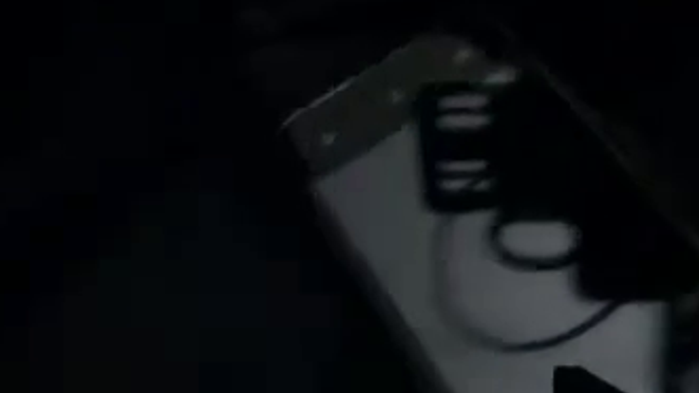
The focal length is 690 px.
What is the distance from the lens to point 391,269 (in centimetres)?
18.0

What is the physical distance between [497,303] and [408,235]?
0.030 meters

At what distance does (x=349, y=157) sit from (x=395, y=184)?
0.015m

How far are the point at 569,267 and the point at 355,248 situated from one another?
56mm

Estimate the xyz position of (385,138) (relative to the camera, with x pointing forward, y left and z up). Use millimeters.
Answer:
(190, -10, 16)

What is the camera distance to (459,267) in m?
0.178

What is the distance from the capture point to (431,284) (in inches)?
6.98

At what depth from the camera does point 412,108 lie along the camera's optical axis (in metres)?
0.191

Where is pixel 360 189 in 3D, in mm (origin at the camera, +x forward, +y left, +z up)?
(187, -3, 2)

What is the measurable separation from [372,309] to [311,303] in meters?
0.016

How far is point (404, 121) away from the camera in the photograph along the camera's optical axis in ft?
0.626

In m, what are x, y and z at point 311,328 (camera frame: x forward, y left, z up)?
(0.173, 0.010, -0.033)

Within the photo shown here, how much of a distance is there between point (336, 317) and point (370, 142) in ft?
0.161

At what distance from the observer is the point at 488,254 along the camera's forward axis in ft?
0.583

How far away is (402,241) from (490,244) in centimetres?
2.3

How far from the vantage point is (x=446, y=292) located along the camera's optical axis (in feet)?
0.577

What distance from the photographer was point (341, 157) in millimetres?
190

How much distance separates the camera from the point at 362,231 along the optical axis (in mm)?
184
